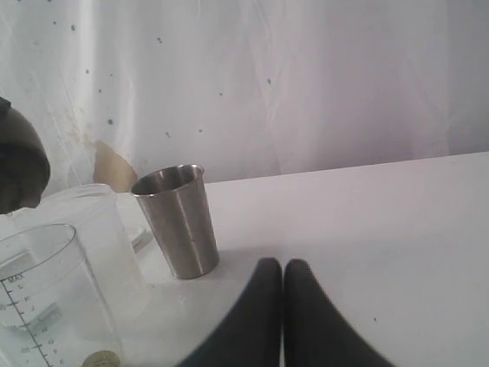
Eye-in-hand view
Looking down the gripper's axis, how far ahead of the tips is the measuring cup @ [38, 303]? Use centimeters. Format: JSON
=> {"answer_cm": 15.5}
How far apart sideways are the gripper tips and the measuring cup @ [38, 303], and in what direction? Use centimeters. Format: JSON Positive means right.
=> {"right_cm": -16.6}
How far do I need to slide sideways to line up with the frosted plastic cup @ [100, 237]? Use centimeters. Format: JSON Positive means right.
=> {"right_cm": -17.3}
